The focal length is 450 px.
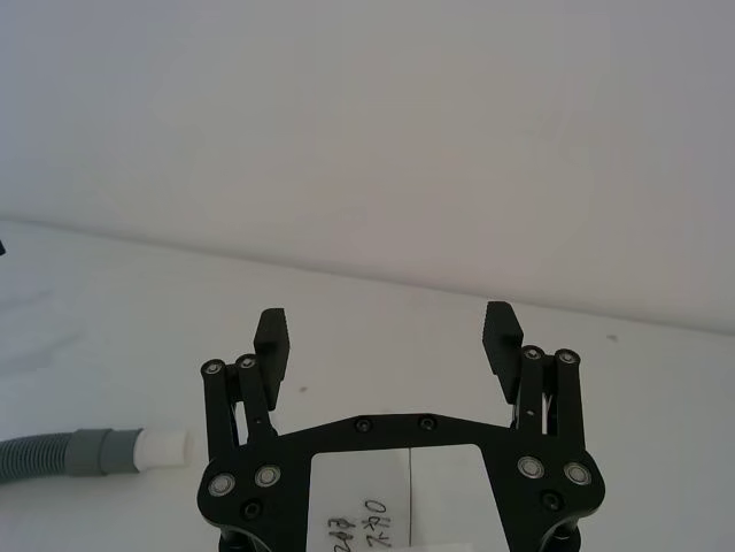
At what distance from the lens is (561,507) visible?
10.0cm

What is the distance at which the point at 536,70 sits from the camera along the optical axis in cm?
37.8

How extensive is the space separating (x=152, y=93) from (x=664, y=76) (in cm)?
46.3

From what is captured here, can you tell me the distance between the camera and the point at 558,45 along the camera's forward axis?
1.200 ft

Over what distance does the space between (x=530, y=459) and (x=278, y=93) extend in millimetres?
397

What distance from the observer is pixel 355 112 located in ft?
1.367

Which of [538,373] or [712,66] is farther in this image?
[712,66]

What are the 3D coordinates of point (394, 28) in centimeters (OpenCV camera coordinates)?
(2.4, -20.8, 37.6)

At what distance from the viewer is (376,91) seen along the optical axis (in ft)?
1.321

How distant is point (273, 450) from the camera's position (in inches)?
4.39

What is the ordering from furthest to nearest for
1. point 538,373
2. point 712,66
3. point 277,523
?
point 712,66
point 538,373
point 277,523

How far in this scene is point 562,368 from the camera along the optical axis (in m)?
0.145

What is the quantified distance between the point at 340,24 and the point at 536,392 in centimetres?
35.5

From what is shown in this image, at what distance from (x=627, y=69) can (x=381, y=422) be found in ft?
1.267

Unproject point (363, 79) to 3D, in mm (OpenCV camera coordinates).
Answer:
(-3, -174, 401)

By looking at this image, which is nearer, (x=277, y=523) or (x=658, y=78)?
(x=277, y=523)

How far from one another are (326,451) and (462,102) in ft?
1.178

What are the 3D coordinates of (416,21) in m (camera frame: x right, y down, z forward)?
(0.041, -0.211, 0.371)

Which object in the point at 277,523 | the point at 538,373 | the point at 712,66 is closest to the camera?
the point at 277,523

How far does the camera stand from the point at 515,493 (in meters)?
0.101

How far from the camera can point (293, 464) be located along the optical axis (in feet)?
0.355

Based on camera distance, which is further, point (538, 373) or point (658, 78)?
point (658, 78)

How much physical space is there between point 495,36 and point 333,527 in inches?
15.25
